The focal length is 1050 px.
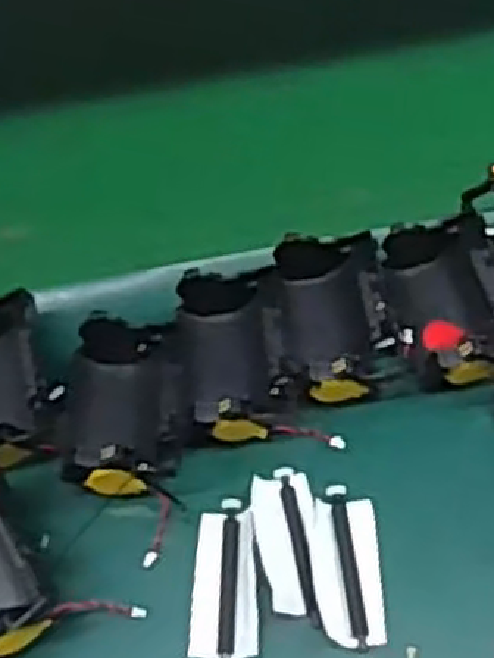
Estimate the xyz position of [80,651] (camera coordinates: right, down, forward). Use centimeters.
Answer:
(-6.5, 12.5, 43.9)

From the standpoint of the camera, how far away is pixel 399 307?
469mm

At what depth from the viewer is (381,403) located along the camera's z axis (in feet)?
1.55

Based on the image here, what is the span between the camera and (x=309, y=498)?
0.45m

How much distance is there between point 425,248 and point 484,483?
10.9 centimetres

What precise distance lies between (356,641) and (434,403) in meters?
0.10

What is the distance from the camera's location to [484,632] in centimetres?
42.6

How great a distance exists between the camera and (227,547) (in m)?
0.45

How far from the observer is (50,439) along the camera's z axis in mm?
468

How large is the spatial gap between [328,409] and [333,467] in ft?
0.09

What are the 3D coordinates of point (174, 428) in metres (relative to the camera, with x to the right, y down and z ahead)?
(-0.031, 0.041, 0.460)

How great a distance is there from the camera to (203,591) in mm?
442

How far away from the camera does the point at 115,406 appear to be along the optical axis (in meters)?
0.47

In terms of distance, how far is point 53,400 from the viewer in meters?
0.47

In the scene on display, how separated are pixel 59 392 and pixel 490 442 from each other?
18.8 cm

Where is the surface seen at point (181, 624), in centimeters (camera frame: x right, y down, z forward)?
(-2.5, 11.5, 43.8)
